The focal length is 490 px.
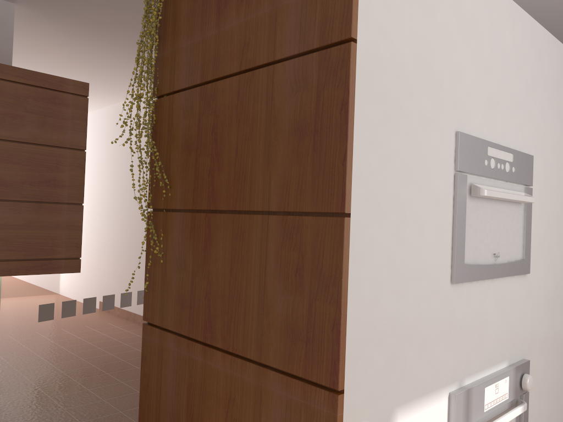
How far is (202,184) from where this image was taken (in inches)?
59.3

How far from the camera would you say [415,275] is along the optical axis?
1.31 meters

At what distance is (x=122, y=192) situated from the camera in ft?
18.5

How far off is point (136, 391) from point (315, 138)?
106 inches

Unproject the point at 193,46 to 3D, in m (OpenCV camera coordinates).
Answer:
(-0.28, -0.53, 1.57)

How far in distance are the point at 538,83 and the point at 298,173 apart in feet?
4.21

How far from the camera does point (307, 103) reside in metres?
1.20

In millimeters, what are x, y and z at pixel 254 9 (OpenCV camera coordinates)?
(-76, -564, 1362)

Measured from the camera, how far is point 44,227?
2.91 metres

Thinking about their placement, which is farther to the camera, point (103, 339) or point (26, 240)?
point (103, 339)

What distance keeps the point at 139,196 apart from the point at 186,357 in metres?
4.06

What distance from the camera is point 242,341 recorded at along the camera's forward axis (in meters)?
1.34

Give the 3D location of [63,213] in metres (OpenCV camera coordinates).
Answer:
(-1.34, 0.02, 2.99)

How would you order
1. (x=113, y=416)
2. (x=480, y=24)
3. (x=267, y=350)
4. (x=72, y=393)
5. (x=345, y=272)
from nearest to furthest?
(x=345, y=272) → (x=267, y=350) → (x=480, y=24) → (x=113, y=416) → (x=72, y=393)

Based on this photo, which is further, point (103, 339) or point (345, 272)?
point (103, 339)

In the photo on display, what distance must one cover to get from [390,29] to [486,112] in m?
0.58

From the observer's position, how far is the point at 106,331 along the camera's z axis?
488 centimetres

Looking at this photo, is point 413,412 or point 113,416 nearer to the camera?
point 413,412

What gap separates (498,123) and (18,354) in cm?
398

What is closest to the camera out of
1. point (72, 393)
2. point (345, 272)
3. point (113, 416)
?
point (345, 272)

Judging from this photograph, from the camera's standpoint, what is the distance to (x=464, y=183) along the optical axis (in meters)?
1.48

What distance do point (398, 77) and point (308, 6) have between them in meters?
0.29

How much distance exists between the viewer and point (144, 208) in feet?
17.2
